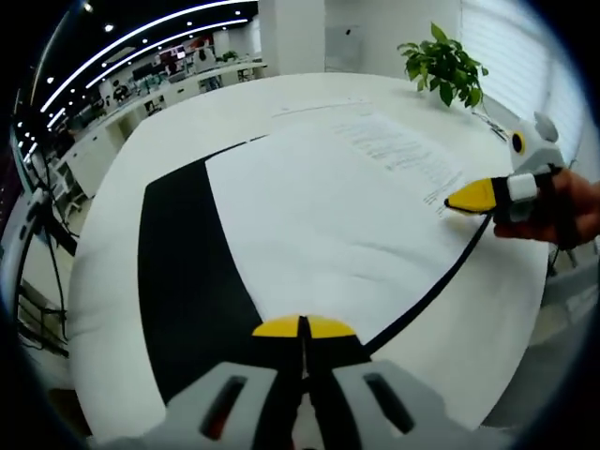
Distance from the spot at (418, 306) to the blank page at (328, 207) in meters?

About 0.124 m

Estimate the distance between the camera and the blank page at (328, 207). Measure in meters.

About 0.191 m

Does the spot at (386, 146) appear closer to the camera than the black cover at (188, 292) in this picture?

Nope

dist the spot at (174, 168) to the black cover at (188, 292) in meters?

About 0.224 m

